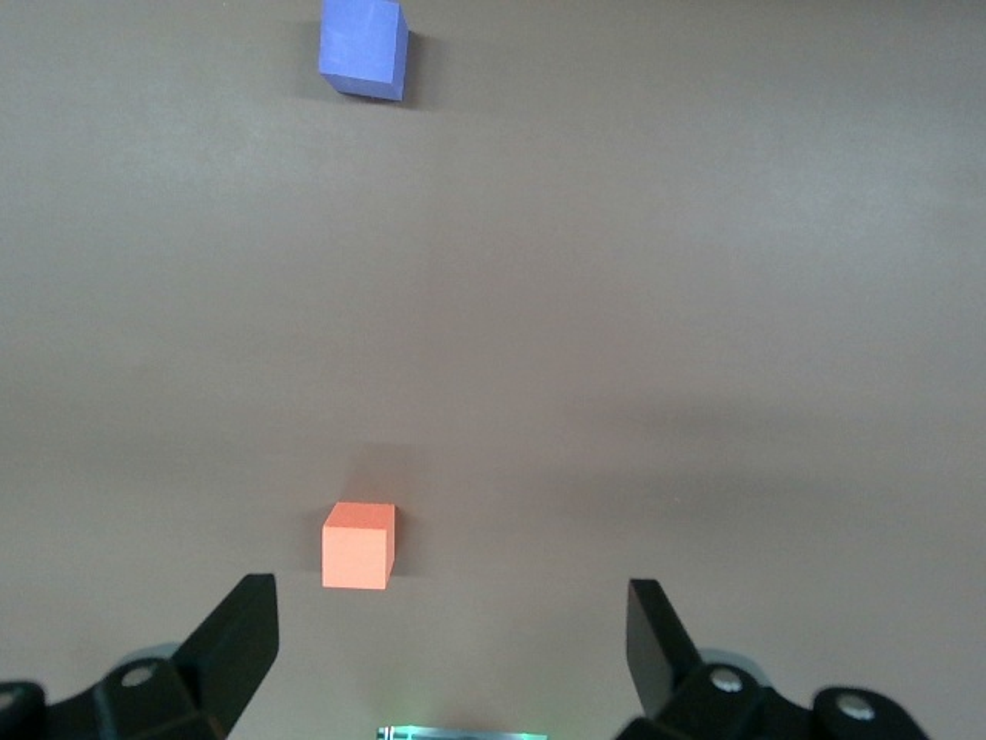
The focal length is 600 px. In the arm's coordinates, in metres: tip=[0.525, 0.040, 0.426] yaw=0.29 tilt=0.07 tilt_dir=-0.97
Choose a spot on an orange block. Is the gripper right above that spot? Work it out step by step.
Orange block: at (358, 531)
Spot straight below the gripper: (471, 353)
Gap right in the picture ≈ -0.109 m
Gap up in the picture ≈ -0.159 m
Picture right, in the arm's axes = (cos(yaw), sin(yaw)) = (cos(0.29), sin(0.29)) = (0.958, 0.286)
Picture up, in the arm's axes = (-sin(yaw), cos(yaw)) = (-0.286, 0.958)
Move = gap right · picture right + gap up · picture up = -0.109 · (0.958, 0.286) + (-0.159) · (-0.286, 0.958) = (-0.059, -0.183) m
New position = tip + move = (0.525, 0.040) + (-0.059, -0.183) = (0.466, -0.143) m
Length of the move = √((-0.059)² + (-0.183)²) = 0.192 m
Lined up (within 0.02 m)? 0.192 ≥ 0.02, so no
